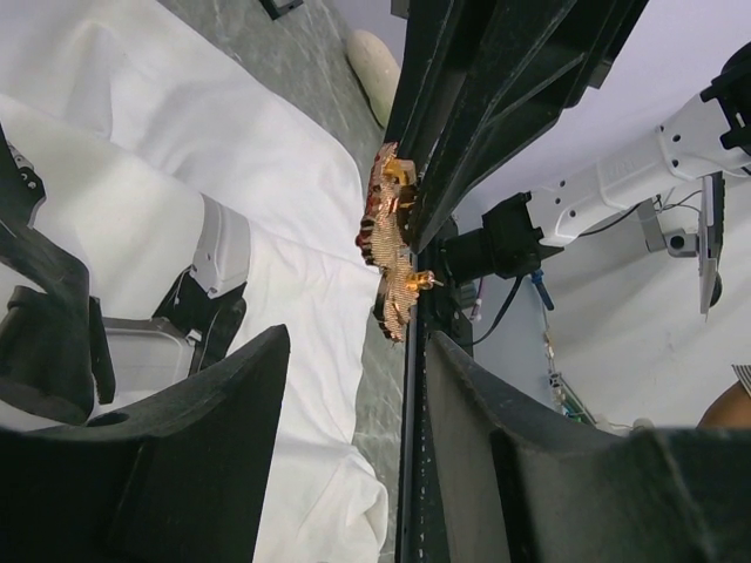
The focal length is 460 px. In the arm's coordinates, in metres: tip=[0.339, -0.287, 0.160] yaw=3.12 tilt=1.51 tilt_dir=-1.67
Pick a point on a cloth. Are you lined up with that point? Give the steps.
Cloth: at (110, 69)
Where the gripper would land, going straight down: (132, 416)
Gap right in the picture ≈ -0.079 m
Gap up in the picture ≈ 0.184 m
Picture right, in the arm's axes = (cos(yaw), sin(yaw)) = (cos(3.12), sin(3.12)) = (-1.000, 0.022)
Picture up, in the arm's axes = (-sin(yaw), cos(yaw)) = (-0.022, -1.000)
Move = gap right × picture right + gap up × picture up = -0.079 × (-1.000, 0.022) + 0.184 × (-0.022, -1.000) = (0.075, -0.186) m
Goal = tip + move = (0.339, -0.287) + (0.075, -0.186) = (0.414, -0.473) m
Length of the move = √(0.075² + (-0.186)²) = 0.201 m
Lined up (within 0.02 m)? 0.201 ≥ 0.02, so no
